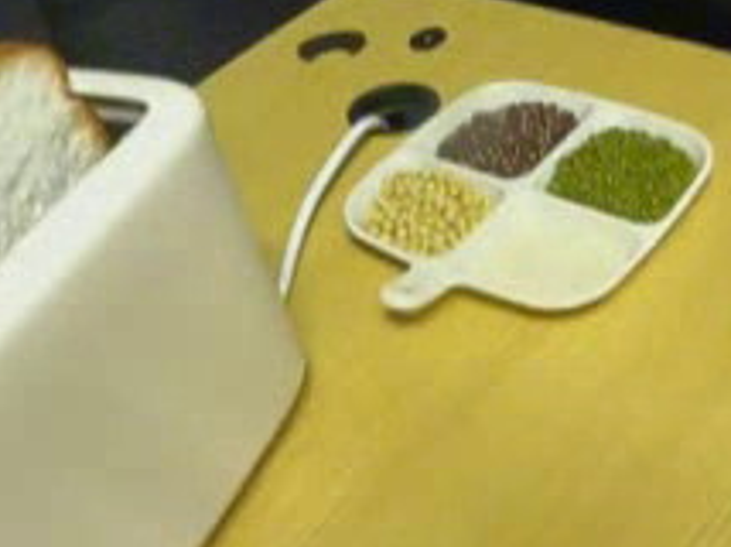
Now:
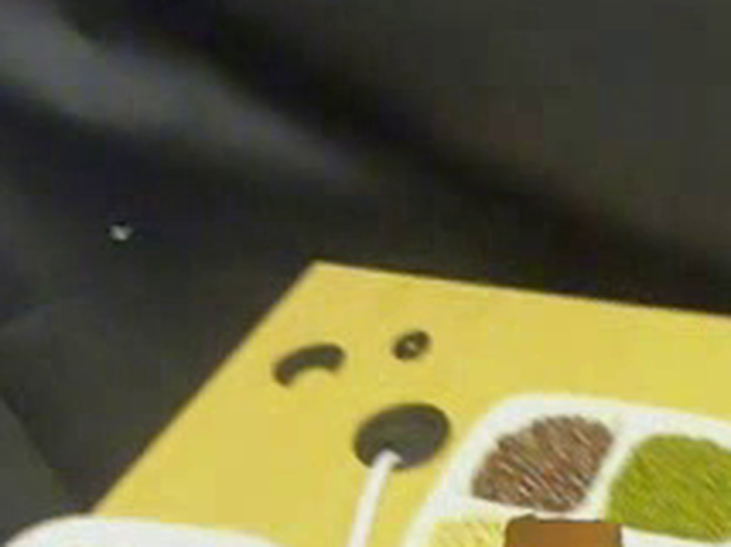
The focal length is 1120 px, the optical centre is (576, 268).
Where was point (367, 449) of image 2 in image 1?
[356, 114]
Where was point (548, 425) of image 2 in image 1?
[522, 108]
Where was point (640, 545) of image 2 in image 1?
[567, 212]
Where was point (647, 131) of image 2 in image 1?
out of view
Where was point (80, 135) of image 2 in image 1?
out of view
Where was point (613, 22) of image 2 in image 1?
out of view
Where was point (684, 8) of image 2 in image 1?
out of view
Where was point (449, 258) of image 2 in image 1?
out of view
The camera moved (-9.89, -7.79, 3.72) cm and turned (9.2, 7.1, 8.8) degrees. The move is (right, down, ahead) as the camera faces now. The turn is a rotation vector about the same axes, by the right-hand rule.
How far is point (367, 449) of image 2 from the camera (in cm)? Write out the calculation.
Same point in image 1: (356, 114)
Lens distortion: too large to triangulate
Estimated depth: about 58.0 cm
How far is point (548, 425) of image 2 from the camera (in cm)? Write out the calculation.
Same point in image 1: (522, 108)
Lens distortion: too large to triangulate
Estimated depth: about 56.5 cm
